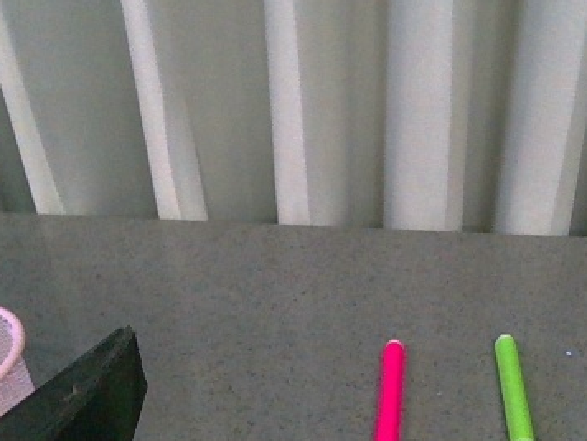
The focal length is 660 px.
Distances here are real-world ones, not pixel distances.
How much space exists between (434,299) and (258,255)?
0.169 m

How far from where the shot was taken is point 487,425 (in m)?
0.424

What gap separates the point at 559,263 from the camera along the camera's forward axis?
0.579 m

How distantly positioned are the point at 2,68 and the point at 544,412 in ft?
1.747

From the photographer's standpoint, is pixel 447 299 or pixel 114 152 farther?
pixel 114 152

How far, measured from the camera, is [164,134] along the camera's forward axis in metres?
0.621

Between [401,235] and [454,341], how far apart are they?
6.29 inches

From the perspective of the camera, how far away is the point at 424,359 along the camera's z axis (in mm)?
482

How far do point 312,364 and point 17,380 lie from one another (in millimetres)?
202

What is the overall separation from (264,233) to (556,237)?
0.283m

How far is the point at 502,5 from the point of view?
55.3 centimetres

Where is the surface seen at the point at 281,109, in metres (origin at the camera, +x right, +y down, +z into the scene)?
(-0.011, -0.101, 0.598)

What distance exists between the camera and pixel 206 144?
0.649 meters

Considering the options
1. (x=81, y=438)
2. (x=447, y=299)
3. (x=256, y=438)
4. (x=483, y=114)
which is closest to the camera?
(x=81, y=438)

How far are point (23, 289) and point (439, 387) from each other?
366 mm

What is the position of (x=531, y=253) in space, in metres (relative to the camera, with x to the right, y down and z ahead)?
(0.221, 0.031, 0.595)

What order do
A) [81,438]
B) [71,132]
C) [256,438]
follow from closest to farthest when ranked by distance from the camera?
[81,438]
[256,438]
[71,132]

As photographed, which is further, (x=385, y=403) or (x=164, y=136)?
(x=164, y=136)

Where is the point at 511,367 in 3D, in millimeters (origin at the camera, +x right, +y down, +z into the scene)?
(153, 103, 450)

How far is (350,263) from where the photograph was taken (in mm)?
597

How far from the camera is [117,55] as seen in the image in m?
0.645

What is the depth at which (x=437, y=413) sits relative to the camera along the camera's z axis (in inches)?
17.13

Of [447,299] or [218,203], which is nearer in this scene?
[447,299]
